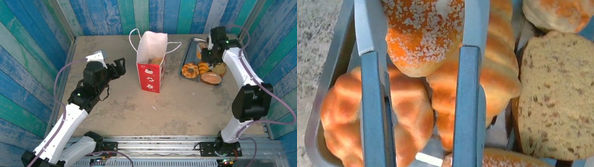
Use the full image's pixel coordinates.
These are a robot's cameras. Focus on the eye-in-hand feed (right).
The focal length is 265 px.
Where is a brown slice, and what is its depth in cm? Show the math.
Pixel: (565, 103)
Edges: (560, 160), (579, 35)
Apparent size = √((579 - 560)² + (160 - 35)²) = 126 px
Actual size ≈ 10.6 cm
Depth = focal length · actual size / apparent size = 265 · 10.6 / 126 = 22.3 cm
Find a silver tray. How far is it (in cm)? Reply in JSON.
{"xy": [321, 151], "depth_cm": 25.8}
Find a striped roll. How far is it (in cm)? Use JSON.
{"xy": [501, 69], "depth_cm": 20.6}
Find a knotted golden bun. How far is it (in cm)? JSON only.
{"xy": [343, 117], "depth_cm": 24.2}
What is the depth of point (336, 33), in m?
0.261
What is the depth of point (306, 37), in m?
0.273
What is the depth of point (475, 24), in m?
0.095
